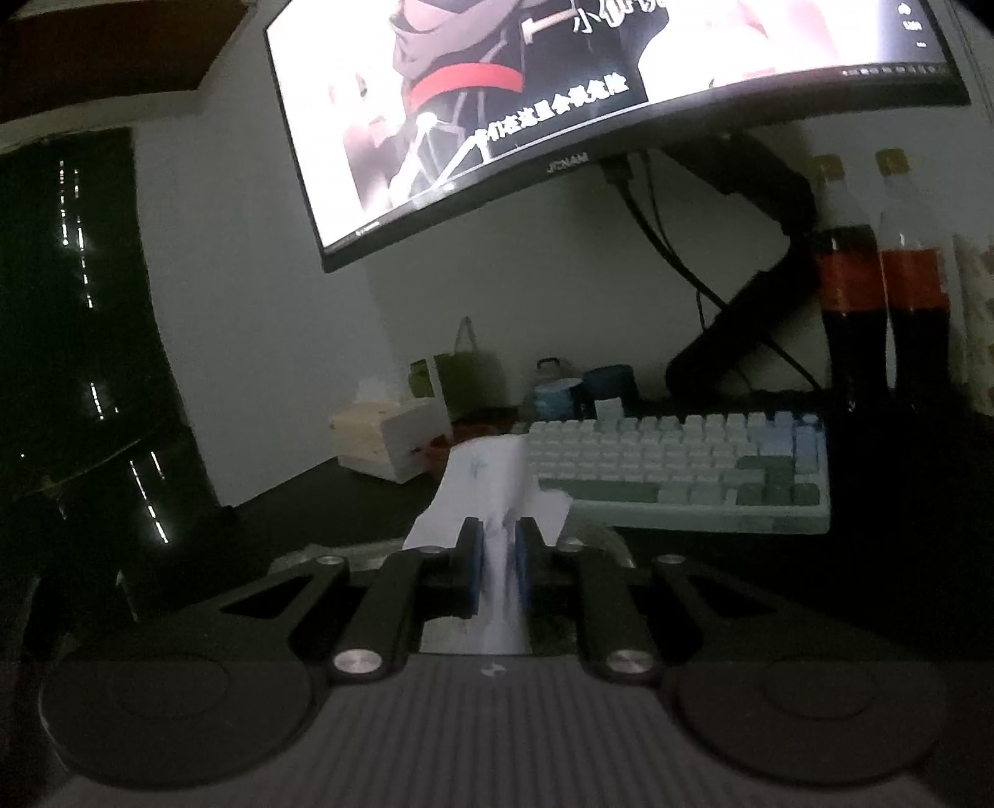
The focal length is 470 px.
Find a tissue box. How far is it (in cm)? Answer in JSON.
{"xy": [378, 439], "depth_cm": 49.8}
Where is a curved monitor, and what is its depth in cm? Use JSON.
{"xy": [422, 110], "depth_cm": 33.2}
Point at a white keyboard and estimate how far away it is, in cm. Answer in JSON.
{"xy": [737, 472], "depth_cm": 28.8}
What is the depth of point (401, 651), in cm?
6.0
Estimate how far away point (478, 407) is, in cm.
74.8
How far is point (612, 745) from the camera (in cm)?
4.0
